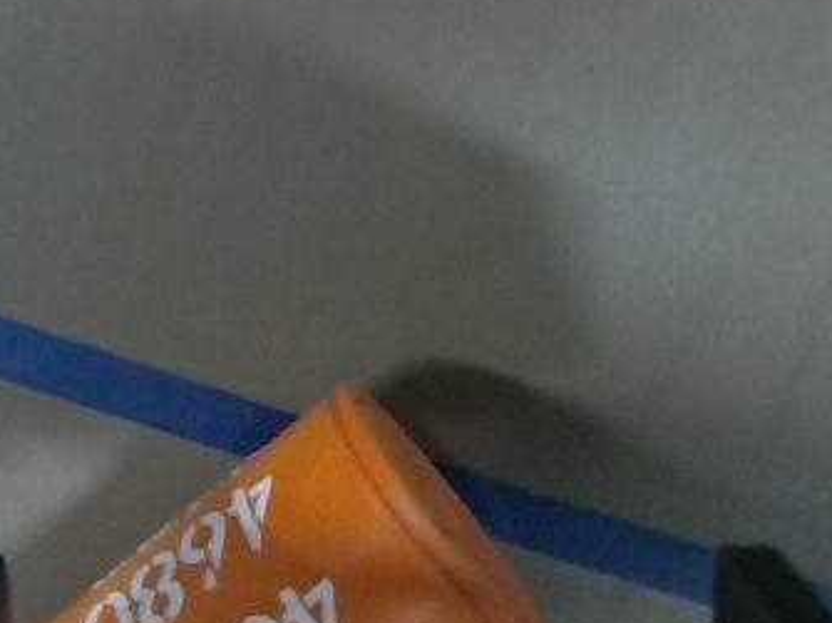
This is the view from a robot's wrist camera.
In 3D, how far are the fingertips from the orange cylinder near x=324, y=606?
1.1 centimetres

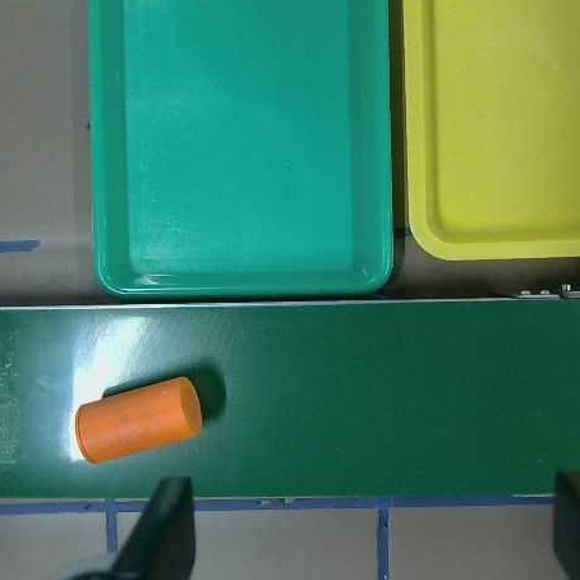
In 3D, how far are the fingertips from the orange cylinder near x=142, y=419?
32.1 centimetres

